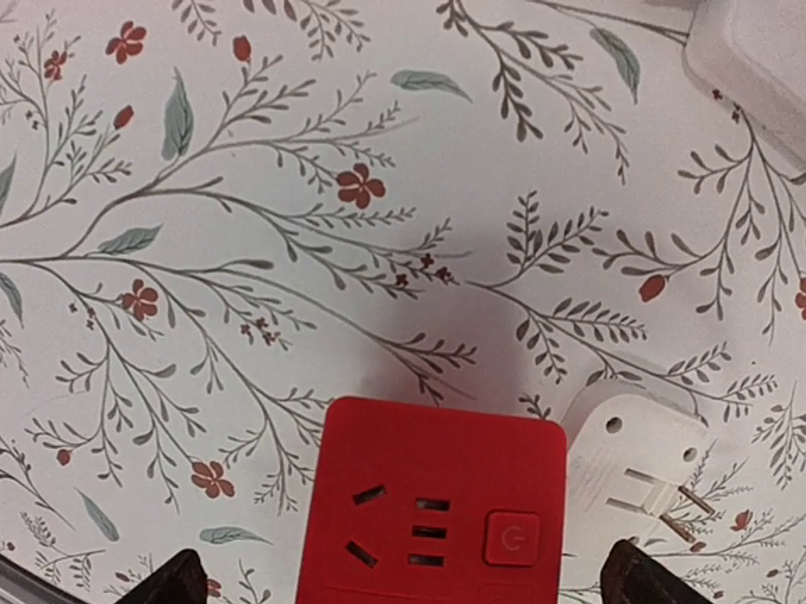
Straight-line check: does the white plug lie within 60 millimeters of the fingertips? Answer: no
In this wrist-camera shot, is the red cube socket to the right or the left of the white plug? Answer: left
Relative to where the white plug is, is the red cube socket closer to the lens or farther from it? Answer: closer
